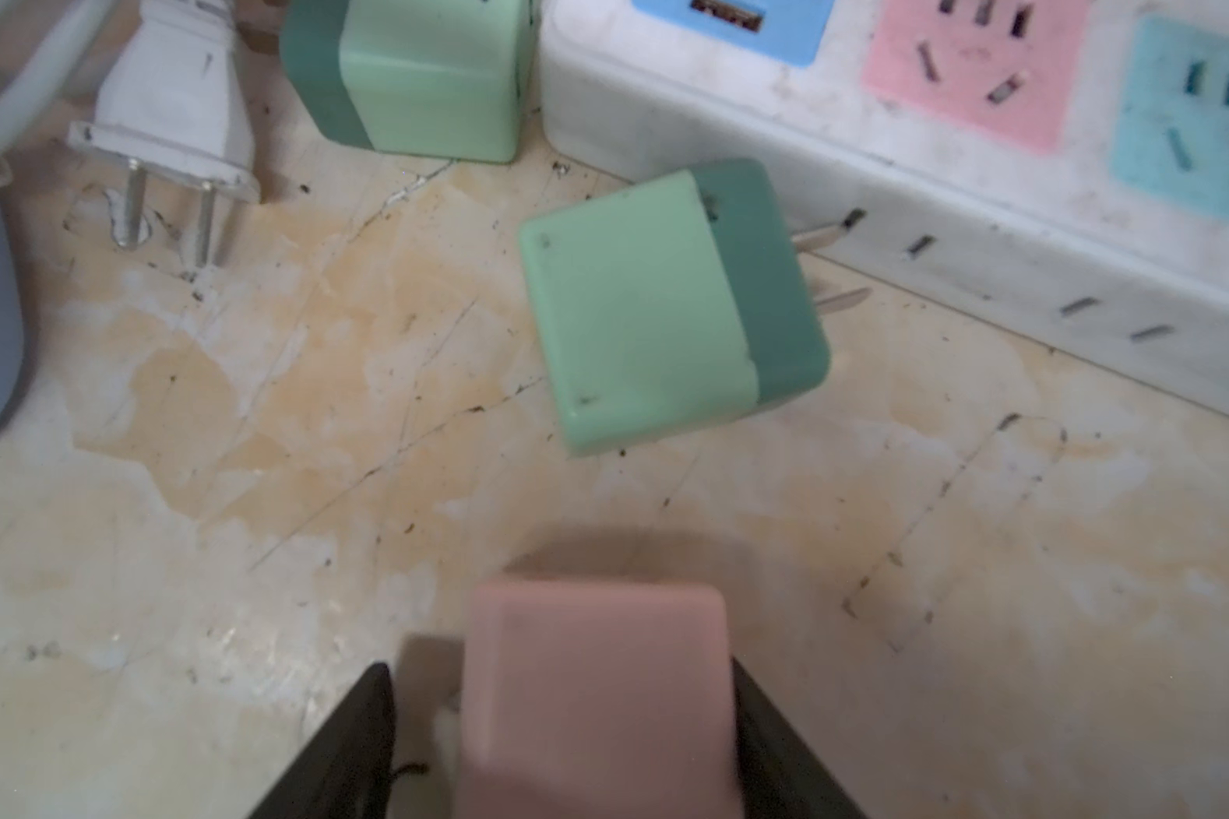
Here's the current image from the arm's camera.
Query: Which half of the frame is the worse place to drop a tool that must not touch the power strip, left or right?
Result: Right.
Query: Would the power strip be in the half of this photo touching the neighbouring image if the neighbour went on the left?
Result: No.
